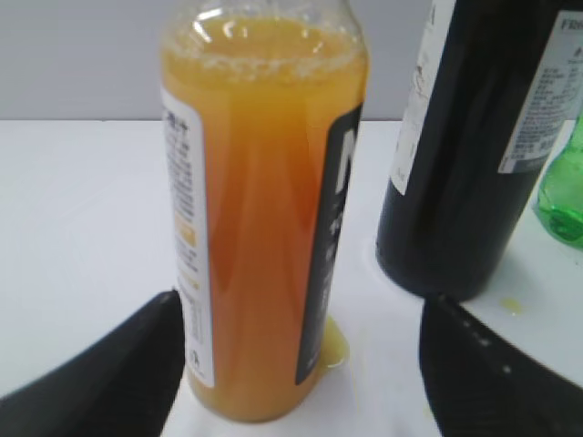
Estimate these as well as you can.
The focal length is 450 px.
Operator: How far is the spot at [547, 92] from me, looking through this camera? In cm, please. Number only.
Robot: 15.3
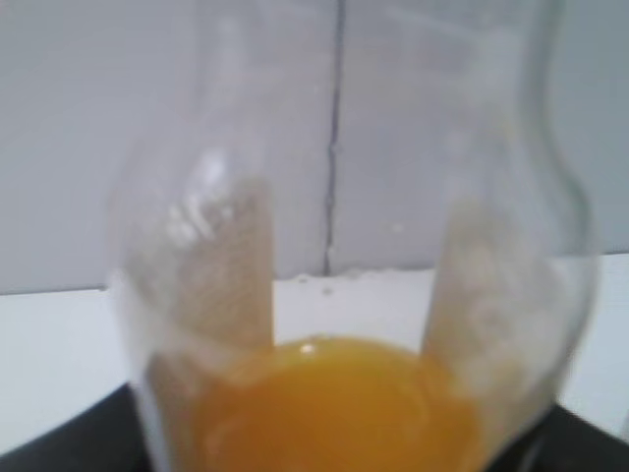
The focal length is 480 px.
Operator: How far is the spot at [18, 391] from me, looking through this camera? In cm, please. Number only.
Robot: 19.8
